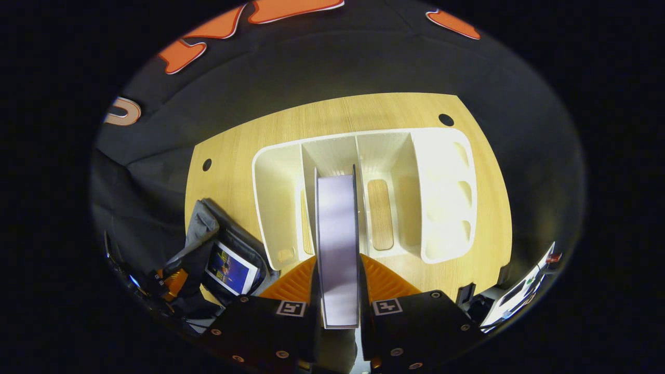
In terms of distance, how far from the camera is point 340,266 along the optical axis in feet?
0.385

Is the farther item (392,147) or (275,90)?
(275,90)

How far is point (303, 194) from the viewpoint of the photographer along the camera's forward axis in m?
0.398

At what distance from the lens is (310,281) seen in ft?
0.316

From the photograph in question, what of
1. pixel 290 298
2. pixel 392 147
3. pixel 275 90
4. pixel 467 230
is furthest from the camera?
pixel 275 90

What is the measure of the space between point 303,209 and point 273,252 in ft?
0.509

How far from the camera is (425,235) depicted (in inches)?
7.66

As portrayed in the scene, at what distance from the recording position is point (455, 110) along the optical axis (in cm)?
35.9

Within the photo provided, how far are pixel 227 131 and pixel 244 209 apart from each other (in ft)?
1.205

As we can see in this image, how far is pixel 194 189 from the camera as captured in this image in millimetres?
492

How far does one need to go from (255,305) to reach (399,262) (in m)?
0.336

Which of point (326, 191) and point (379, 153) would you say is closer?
point (326, 191)

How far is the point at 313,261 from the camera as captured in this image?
0.129 m

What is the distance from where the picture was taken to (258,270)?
33.1cm

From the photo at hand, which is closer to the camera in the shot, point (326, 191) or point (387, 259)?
point (326, 191)

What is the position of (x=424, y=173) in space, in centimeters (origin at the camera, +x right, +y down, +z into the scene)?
(12.5, -2.7, 20.4)

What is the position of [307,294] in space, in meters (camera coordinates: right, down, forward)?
(-0.015, 0.069, 0.079)

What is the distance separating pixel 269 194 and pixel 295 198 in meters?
0.116

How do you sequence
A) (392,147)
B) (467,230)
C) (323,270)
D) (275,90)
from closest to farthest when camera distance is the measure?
1. (323,270)
2. (467,230)
3. (392,147)
4. (275,90)

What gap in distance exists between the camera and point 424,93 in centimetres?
38.3

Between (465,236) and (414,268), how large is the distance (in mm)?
172

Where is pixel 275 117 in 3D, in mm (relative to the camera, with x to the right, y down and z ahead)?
(-190, -276, 473)

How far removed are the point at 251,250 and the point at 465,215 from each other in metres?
0.435
